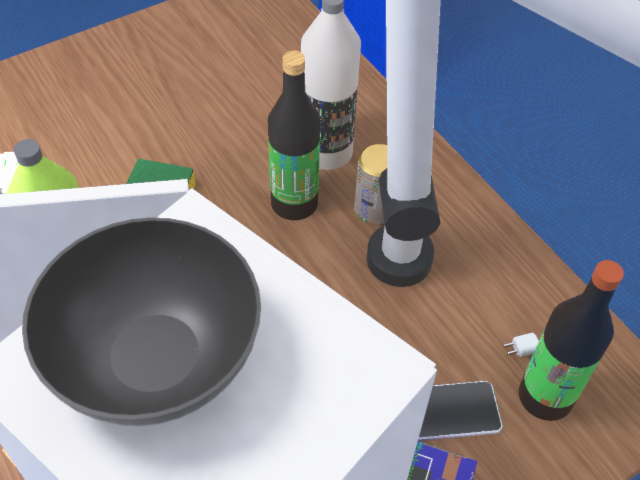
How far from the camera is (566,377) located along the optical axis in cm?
106.3

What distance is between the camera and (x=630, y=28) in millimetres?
883

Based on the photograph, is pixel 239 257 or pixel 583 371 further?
pixel 583 371

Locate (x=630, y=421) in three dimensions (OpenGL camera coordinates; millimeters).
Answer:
(420, -246, -1163)

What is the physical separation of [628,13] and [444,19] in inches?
70.48

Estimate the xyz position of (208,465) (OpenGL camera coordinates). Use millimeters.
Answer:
(-77, -156, -594)

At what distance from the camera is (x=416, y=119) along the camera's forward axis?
102.8 cm

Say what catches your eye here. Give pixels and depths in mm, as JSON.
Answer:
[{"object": "bowl", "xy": [142, 320], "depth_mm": 658}]

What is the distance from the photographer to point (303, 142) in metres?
1.217

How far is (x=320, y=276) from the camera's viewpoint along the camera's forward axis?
4.247 ft

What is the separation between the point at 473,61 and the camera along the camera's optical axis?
2502 mm

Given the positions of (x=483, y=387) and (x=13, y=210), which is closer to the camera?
(x=13, y=210)

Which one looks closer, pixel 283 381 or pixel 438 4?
pixel 283 381

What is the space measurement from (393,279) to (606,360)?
0.322 metres

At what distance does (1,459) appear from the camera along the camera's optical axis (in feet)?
3.651

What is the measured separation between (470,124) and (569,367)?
1.392 meters

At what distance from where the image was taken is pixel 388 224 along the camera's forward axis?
1170 mm

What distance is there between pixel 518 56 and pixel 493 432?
1628 millimetres
